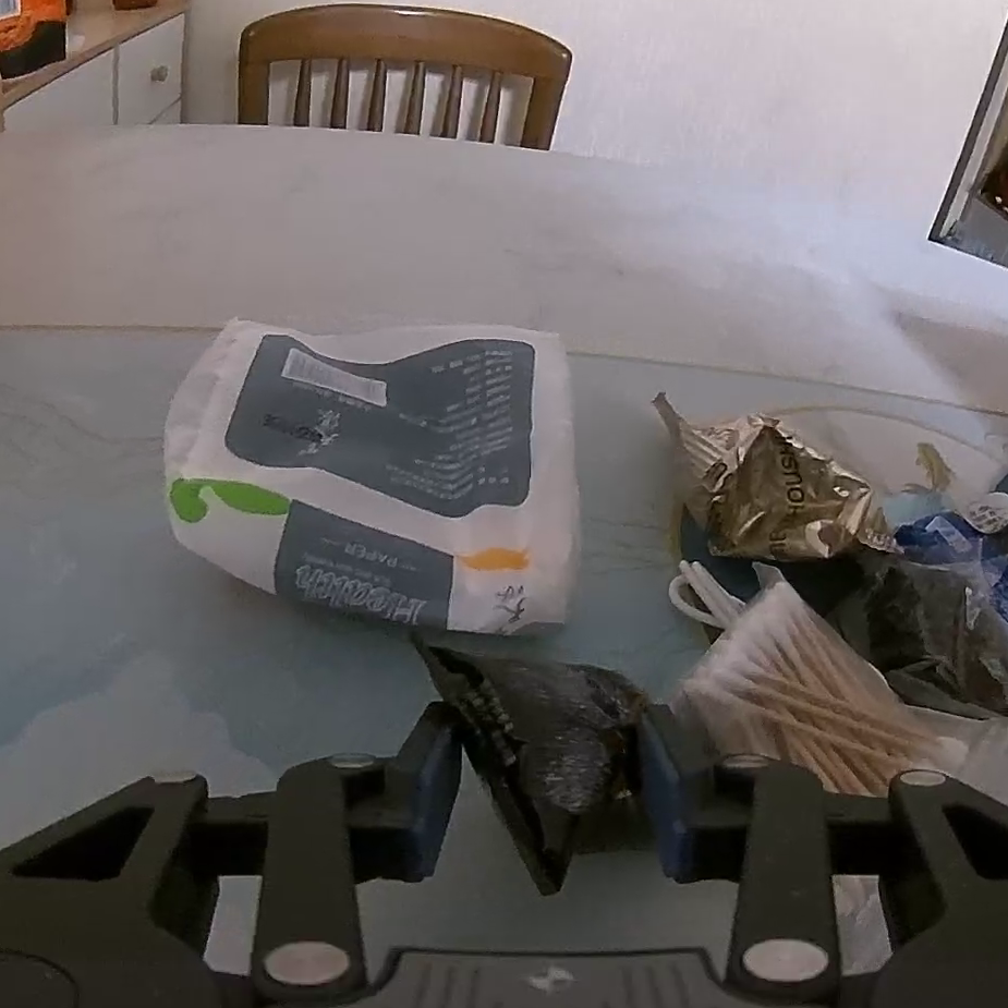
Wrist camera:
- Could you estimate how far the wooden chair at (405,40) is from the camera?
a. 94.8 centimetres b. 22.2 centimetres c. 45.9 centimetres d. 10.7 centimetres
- a
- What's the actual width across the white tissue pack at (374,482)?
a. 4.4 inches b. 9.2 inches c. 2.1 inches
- a
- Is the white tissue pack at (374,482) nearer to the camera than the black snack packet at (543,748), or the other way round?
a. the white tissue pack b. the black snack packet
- b
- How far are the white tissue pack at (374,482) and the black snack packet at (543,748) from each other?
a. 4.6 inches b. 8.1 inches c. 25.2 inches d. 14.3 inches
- a
